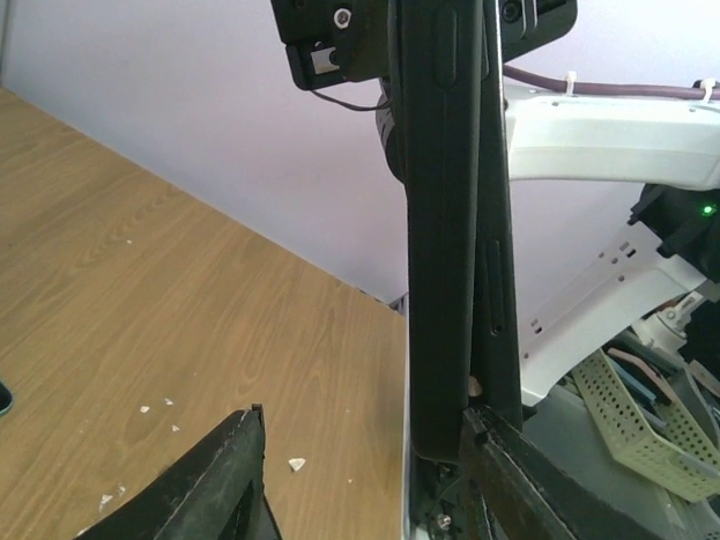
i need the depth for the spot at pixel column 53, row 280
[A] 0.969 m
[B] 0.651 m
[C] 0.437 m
[C]
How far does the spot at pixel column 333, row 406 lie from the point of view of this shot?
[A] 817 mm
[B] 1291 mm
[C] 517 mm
[C]
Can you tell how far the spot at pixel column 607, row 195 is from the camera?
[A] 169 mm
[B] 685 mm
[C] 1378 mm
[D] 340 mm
[B]
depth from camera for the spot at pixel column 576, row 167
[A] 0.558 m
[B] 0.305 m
[B]
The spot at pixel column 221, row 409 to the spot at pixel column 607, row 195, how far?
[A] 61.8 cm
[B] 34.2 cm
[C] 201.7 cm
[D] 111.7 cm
[A]
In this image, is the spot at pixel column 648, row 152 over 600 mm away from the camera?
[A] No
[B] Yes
[A]
